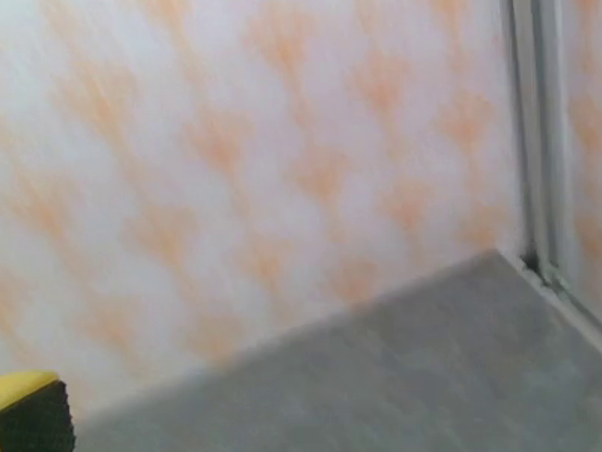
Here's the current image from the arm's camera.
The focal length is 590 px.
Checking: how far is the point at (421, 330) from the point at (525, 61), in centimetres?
Straight line: 26.0 centimetres.
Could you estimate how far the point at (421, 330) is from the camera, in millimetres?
About 547 millimetres from the camera.
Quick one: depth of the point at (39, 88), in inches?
Maybe 16.8 inches.
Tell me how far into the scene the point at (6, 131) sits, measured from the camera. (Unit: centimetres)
Roughly 43.7 centimetres from the viewpoint.
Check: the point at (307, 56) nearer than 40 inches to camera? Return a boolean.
true
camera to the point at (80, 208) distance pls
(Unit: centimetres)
Roughly 47.9 centimetres.
